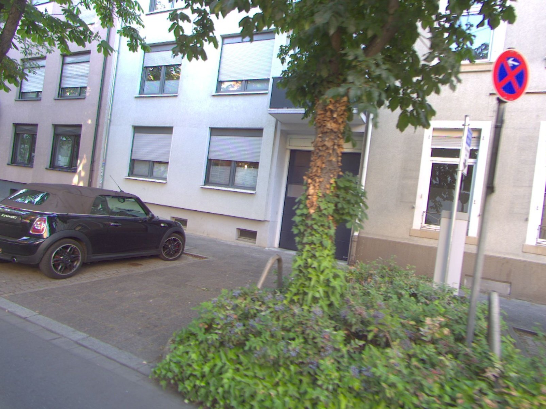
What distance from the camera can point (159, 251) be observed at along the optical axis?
7278 millimetres

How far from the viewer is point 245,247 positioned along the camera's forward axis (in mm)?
10102

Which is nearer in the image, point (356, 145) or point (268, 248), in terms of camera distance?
point (356, 145)

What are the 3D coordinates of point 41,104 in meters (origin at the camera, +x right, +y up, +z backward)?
(-10.50, 4.37, -16.20)

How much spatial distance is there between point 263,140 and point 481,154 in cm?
590

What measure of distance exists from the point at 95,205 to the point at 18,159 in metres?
14.8

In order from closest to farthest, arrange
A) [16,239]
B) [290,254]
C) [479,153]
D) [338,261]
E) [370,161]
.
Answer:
[338,261] → [16,239] → [479,153] → [370,161] → [290,254]

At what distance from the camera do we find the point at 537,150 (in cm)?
707

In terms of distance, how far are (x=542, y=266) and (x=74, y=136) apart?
16950 millimetres

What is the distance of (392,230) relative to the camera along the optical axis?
8.43 metres

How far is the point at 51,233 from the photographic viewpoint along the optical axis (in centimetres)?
534

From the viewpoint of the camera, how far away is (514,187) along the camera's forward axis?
23.6 ft

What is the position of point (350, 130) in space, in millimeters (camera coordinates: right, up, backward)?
(777, 717, -3342)

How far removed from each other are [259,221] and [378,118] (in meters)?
8.19

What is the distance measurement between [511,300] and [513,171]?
2745 mm

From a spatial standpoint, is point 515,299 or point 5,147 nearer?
point 515,299

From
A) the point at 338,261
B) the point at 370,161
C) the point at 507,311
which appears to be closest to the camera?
the point at 338,261

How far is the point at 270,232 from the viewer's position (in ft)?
33.8

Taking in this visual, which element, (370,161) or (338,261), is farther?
(370,161)

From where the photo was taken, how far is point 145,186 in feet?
41.6

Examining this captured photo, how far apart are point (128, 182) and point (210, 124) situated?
13.6 ft

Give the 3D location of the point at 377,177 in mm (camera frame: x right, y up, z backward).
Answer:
(2757, 677, -8721)

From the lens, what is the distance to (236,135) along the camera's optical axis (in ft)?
36.0
